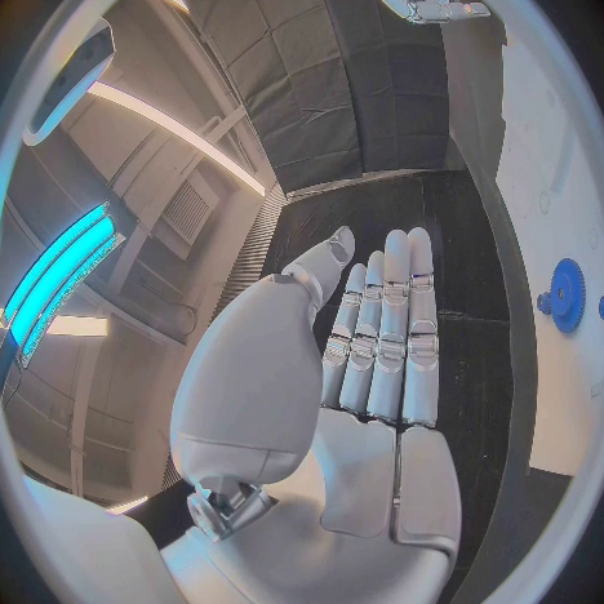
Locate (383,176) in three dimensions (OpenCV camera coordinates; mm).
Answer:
(572, -711, 1035)

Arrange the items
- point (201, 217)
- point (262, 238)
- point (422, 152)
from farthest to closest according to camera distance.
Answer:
point (201, 217), point (262, 238), point (422, 152)

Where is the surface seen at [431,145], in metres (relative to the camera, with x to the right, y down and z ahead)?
(0.845, -0.830, 0.786)

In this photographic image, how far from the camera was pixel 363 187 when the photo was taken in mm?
1071

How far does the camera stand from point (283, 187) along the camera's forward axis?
1.341m

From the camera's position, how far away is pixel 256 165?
6.970 ft

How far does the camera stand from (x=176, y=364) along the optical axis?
1.554 metres

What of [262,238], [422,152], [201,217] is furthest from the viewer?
[201,217]

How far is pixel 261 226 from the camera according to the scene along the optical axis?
56.62 inches

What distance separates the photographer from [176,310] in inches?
62.86

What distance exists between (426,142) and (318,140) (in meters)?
0.729

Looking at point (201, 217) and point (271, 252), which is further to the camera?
point (201, 217)

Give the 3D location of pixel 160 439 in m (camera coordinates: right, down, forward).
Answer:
(-1.504, 1.156, 1.270)

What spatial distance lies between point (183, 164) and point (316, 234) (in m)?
1.544

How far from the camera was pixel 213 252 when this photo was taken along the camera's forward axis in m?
1.825

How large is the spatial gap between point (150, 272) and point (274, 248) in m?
1.343

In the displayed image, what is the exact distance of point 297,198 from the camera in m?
1.355

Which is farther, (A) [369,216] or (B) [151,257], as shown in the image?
(B) [151,257]

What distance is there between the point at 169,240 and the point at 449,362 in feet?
7.651

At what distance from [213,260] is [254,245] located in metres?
0.769

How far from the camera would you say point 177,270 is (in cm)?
160.4

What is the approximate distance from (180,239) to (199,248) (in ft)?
0.777

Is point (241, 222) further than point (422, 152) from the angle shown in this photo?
Yes
